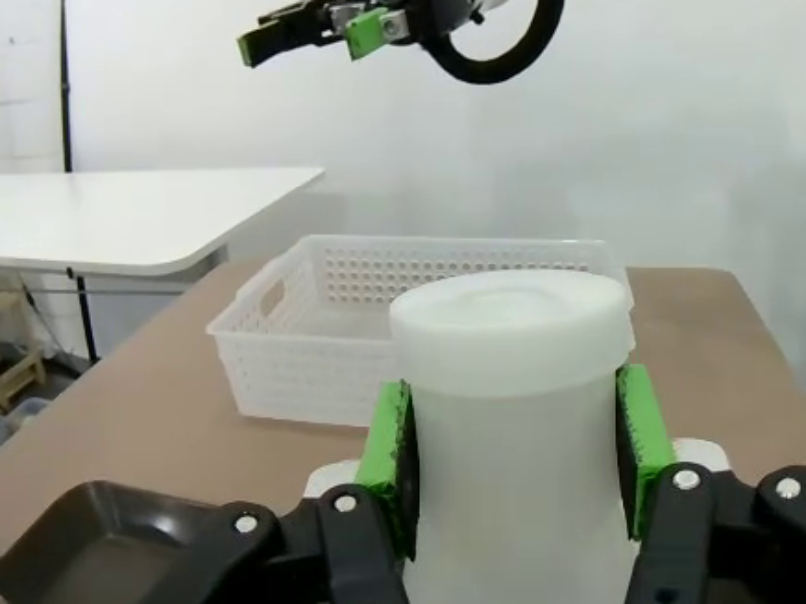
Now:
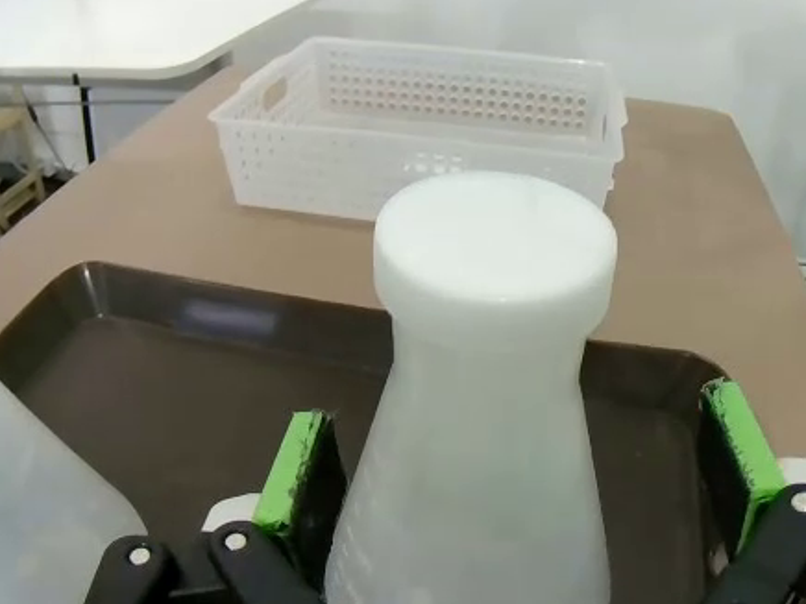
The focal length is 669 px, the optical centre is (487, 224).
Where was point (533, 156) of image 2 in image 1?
hidden
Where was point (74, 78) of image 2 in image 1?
[69, 271]
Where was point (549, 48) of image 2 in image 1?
[542, 217]
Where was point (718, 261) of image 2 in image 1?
[739, 431]
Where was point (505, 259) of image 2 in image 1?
moved
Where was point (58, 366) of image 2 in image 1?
[68, 586]
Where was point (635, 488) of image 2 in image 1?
out of view
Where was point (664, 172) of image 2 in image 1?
[674, 344]
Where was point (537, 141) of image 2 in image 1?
hidden
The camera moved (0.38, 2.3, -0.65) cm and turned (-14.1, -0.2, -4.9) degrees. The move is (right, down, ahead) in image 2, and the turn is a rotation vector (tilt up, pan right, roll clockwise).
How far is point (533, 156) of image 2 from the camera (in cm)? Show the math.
Match in image 1: hidden, so can't triangulate
Estimated depth ≈ 42.1 cm
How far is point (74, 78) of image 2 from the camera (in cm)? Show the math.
Match in image 1: (69, 271)
Lens distortion: too large to triangulate
Estimated depth ≈ 80.7 cm
